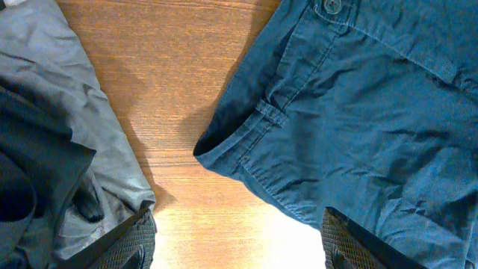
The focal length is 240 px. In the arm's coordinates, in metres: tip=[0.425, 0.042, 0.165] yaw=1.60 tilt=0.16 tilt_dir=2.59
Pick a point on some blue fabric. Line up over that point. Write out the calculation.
Blue fabric: pixel (342, 131)
Where the gripper would land: (225, 116)
Error right in the picture ≈ 0.125 m
Error up in the picture ≈ -0.015 m
Picture right, in the arm's axes = (cos(yaw), sin(yaw)) = (cos(1.60), sin(1.60)) = (-0.029, 1.000)
Picture up, in the arm's axes = (-sin(yaw), cos(yaw)) = (-1.000, -0.029)
Move = error right * picture right + error up * picture up = 0.125 * (-0.029, 1.000) + (-0.015) * (-1.000, -0.029) = (0.011, 0.125) m
Goal = tip + move = (0.425, 0.042) + (0.011, 0.125) = (0.436, 0.167) m
Length of the move = sqrt(0.011^2 + 0.125^2) = 0.125 m
Lined up before the move (within 0.02 m)? 0.125 >= 0.02, so no
